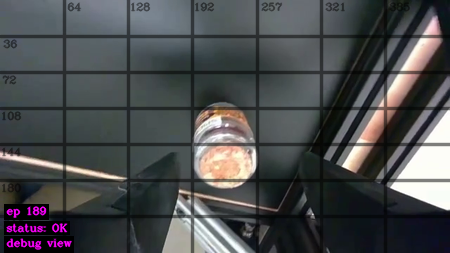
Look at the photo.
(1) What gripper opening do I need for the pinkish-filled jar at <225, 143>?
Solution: 3.9 cm.
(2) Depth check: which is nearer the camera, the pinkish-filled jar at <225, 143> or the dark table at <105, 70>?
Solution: The pinkish-filled jar.
